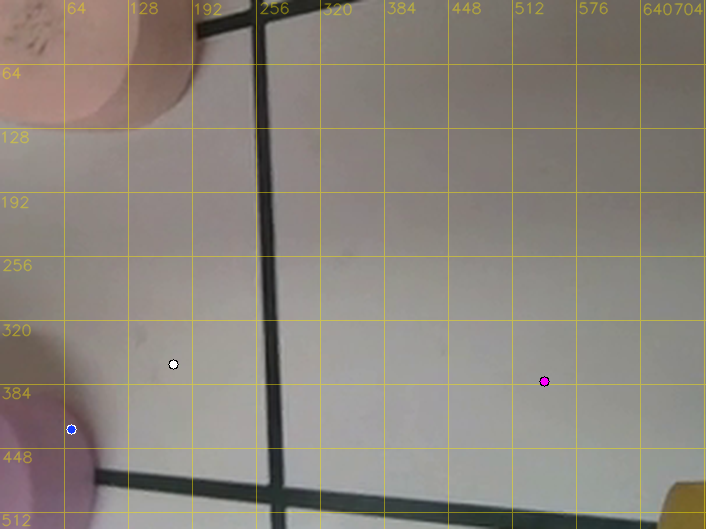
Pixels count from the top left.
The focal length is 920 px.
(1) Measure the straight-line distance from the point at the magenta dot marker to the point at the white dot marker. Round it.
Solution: Estimated: 8 centimetres.
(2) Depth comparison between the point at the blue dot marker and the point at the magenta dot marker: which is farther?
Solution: Probably the point at the blue dot marker.
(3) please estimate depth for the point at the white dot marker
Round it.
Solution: Close to 20 centimetres.
